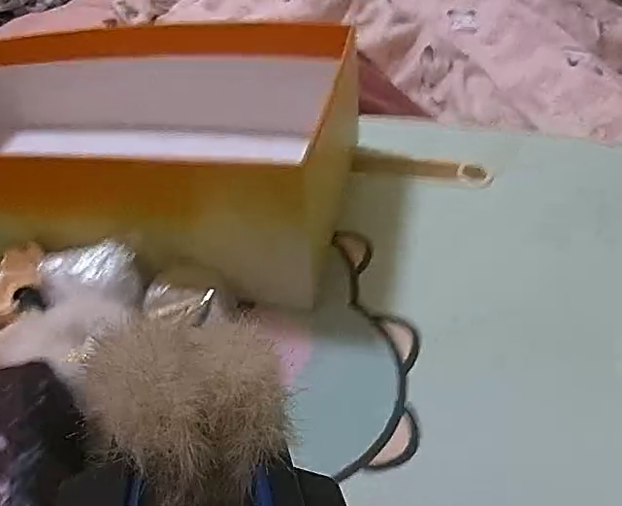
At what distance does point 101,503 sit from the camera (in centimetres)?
8.0

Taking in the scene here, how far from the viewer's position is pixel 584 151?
1.009 feet

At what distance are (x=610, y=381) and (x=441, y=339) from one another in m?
0.067

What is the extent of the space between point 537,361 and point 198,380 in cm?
14.5

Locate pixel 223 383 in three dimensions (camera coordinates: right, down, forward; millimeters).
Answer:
(-15, 23, 104)

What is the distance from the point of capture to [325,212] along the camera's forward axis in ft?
0.765

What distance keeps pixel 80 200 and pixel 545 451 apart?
0.612ft

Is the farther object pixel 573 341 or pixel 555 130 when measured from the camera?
pixel 555 130

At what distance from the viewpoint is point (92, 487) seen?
0.084 metres

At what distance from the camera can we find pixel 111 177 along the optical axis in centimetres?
19.9

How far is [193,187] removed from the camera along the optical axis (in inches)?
7.70

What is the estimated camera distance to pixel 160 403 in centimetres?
10.3

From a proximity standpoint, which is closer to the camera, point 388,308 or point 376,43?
point 388,308

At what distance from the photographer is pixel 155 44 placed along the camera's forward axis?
0.298 meters

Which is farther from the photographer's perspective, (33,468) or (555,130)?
(555,130)

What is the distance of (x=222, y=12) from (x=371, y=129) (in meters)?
0.462

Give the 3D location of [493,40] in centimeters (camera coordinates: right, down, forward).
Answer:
(24.3, -26.9, 71.1)
